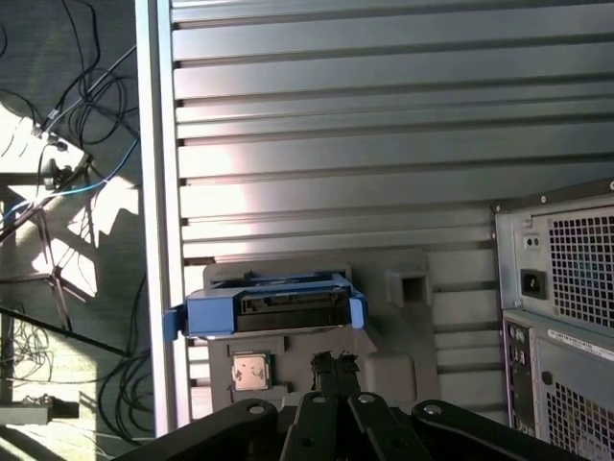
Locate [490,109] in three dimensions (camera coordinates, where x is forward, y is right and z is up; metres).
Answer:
(0.374, 0.183, 0.124)

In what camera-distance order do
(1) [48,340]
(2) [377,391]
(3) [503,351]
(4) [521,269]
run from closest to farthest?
1. (2) [377,391]
2. (4) [521,269]
3. (3) [503,351]
4. (1) [48,340]

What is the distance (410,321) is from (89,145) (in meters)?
1.223

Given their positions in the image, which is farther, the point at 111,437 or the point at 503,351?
the point at 111,437

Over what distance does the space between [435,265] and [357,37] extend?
239 mm

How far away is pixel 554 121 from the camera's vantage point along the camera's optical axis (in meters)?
0.374

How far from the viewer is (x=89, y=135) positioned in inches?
47.74

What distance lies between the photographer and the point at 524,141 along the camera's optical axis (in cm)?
37.2

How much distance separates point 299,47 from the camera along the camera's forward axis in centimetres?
37.8

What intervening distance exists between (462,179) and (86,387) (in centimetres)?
131.1

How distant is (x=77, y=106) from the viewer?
1213 mm

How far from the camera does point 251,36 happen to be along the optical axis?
37.8cm

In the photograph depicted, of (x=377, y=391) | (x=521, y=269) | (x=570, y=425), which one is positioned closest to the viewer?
(x=377, y=391)

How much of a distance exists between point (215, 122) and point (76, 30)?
119.7 centimetres

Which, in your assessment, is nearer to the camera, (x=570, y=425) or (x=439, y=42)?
(x=570, y=425)

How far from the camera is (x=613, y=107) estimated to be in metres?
0.372

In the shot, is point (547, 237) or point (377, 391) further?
point (547, 237)

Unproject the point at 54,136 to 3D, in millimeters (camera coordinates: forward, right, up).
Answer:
(1184, -797, 310)

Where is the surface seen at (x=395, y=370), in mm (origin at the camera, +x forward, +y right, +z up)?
(226, 53, -80)

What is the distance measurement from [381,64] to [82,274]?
46.74 inches

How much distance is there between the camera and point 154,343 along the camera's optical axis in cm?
37.3

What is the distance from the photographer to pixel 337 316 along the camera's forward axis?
0.217 metres

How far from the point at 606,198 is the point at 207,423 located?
264 mm
